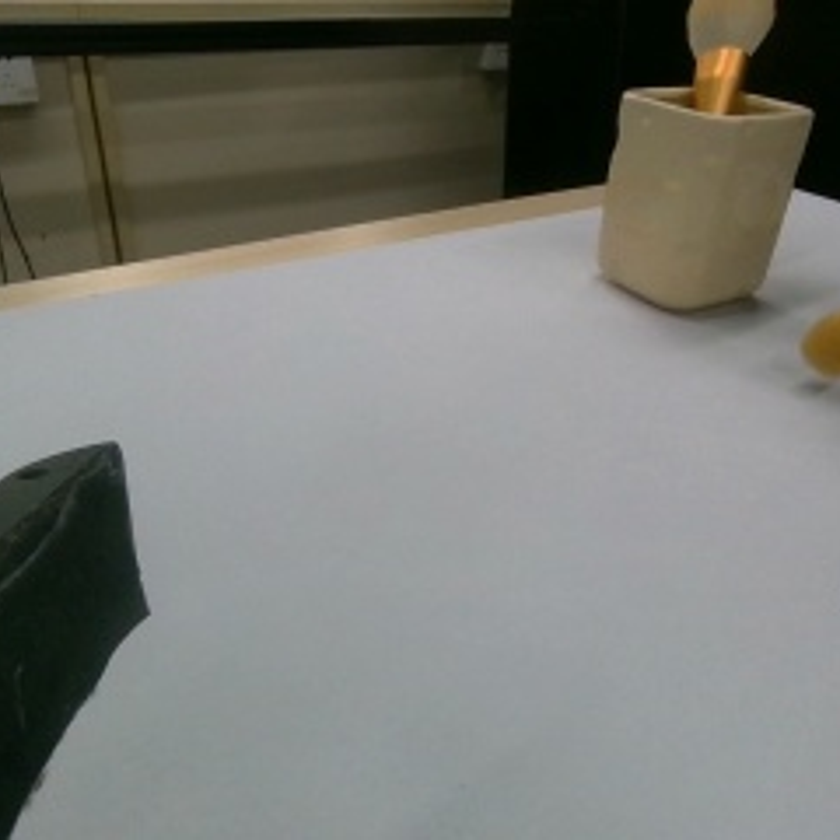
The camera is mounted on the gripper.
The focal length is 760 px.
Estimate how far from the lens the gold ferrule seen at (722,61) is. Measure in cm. 39.9
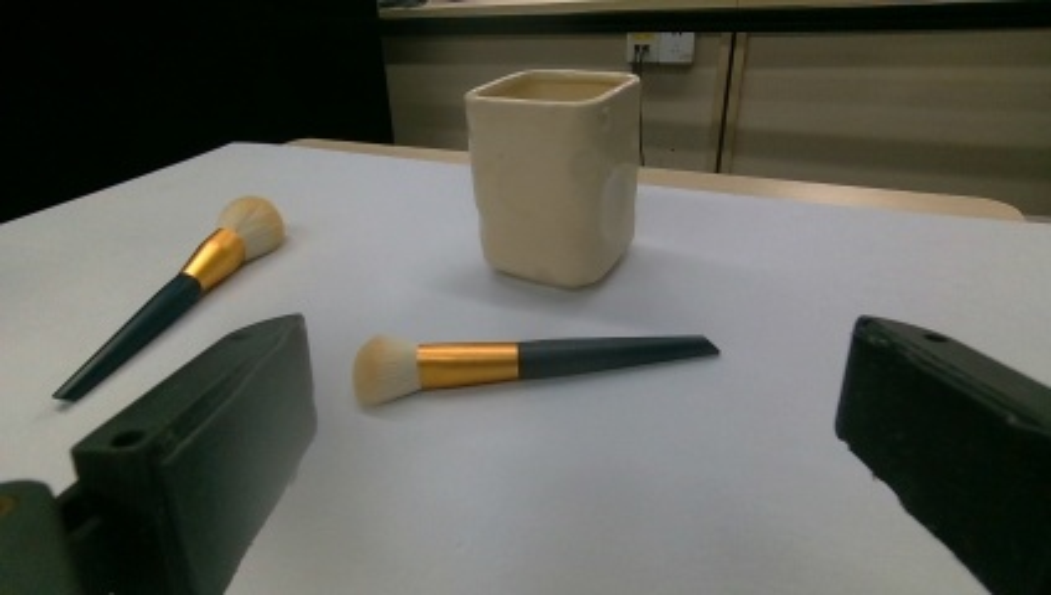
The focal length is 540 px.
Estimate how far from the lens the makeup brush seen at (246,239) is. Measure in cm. 36.9
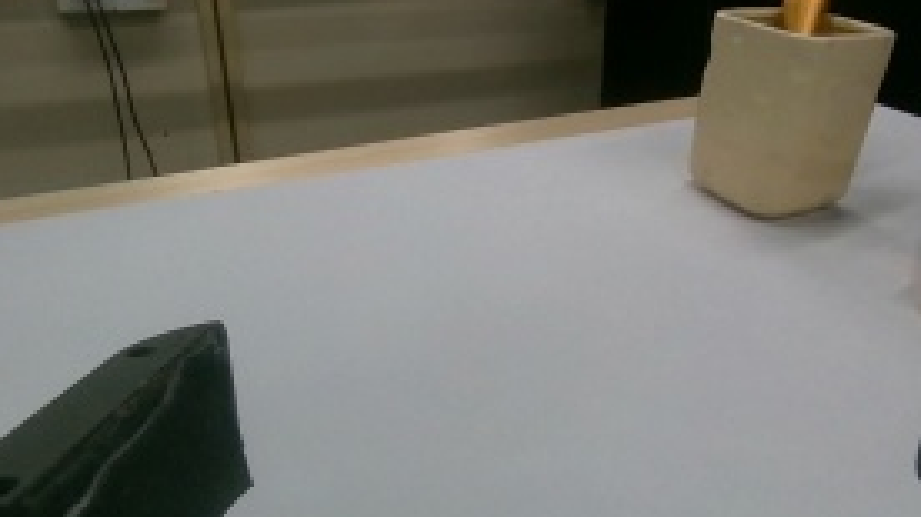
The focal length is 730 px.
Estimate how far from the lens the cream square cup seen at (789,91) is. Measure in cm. 39.3
